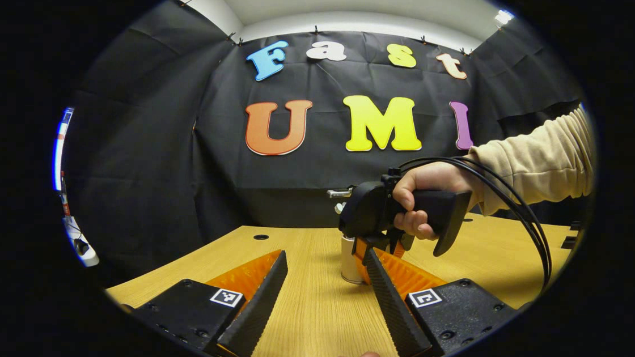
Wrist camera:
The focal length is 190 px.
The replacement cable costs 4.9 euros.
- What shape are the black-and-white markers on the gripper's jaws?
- Square
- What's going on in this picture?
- A person's hand holds a black handheld device with cables over a wooden table, seen between two gripper jaws, with colourful letters on a dark backdrop behind.
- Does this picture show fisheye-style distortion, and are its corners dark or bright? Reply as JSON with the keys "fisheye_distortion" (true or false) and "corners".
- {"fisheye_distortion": true, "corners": "dark"}
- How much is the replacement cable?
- The replacement cable costs 4.9 euros.
- What's the range from the camera to the spot at pixel (x=324, y=209)?
- Approx. 705 millimetres.
- How far does the spot at pixel (x=428, y=124) lie from the point of view of this shot?
- Approx. 718 millimetres.
- The spot at pixel (x=286, y=161) or the pale wooden desktop at pixel (x=322, y=310): which one is nearer the camera?
- The pale wooden desktop at pixel (x=322, y=310).
